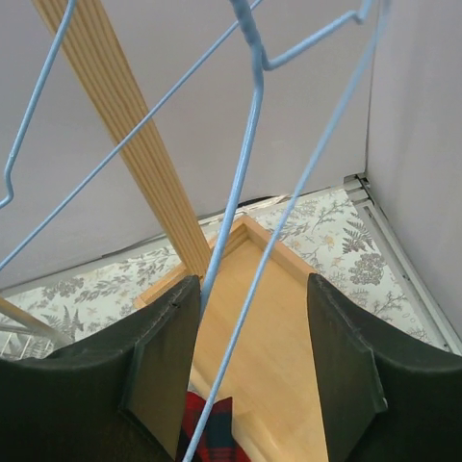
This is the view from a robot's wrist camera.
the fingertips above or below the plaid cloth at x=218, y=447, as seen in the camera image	above
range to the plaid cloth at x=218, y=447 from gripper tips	32.3 cm
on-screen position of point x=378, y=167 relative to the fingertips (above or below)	above
